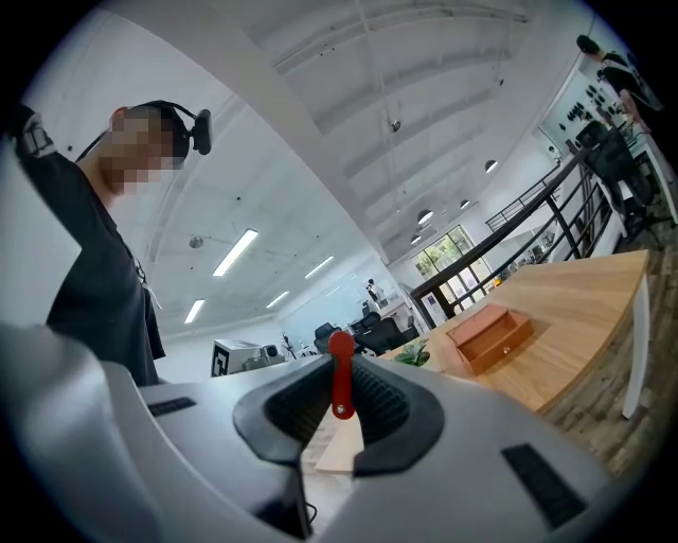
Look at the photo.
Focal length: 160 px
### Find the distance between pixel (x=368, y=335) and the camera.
approximately 1584 mm

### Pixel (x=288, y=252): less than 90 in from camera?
nope

